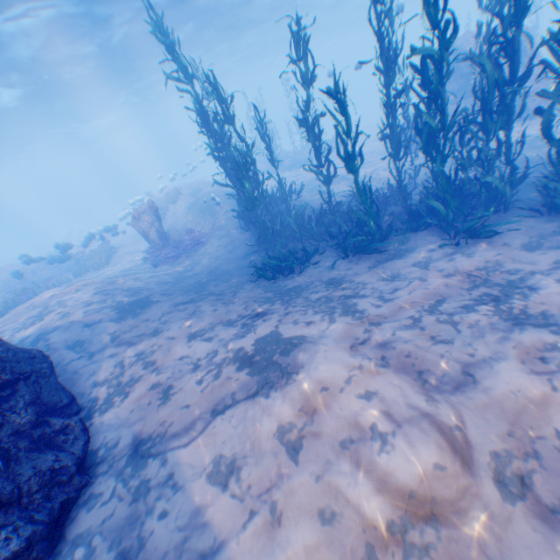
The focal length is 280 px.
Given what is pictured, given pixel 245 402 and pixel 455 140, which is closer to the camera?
pixel 245 402

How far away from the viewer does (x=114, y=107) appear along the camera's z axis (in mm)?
36156

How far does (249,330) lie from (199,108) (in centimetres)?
822

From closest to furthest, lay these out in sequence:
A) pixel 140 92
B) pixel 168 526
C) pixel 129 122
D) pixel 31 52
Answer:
pixel 168 526
pixel 31 52
pixel 140 92
pixel 129 122

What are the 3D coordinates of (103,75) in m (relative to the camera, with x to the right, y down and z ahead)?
(-15.83, -18.34, 25.14)

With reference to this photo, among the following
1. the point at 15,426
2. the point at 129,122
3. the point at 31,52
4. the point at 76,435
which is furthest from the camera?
the point at 129,122

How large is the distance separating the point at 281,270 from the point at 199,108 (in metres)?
6.35

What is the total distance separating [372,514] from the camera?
2.79 m

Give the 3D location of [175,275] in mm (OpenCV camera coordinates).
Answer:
(-4370, -201, 11703)

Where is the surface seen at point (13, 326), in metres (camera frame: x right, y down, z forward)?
(-8.07, 1.42, 8.48)

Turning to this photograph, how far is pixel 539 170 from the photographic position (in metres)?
9.09

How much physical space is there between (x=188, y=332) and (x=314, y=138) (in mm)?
6879

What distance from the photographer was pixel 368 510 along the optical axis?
9.21 feet

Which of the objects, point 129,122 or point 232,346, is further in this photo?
point 129,122

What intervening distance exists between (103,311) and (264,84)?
7613cm

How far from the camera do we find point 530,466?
2.83 meters

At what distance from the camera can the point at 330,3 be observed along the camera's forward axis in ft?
97.7

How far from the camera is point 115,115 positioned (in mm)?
40188

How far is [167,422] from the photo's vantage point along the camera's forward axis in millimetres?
4145

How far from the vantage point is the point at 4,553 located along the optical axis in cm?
294

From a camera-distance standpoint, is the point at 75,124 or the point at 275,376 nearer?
the point at 275,376

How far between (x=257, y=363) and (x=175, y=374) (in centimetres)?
164

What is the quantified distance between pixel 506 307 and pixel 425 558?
3.91m
